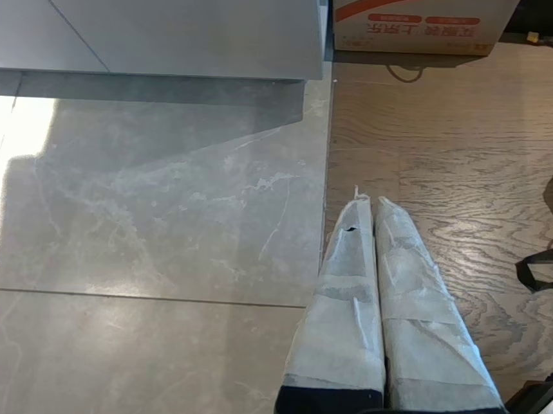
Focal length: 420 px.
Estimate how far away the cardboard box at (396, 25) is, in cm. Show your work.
True size ≈ 30.4 cm
Edges: (334, 25), (506, 25)
Size in the image = 506 - 334 = 172 px
Depth = focal length * true size / size in the image = 420 * 30.4 / 172 = 74.2 cm
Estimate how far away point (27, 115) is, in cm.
78.9
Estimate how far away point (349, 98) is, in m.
0.794
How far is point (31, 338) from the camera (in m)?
0.680
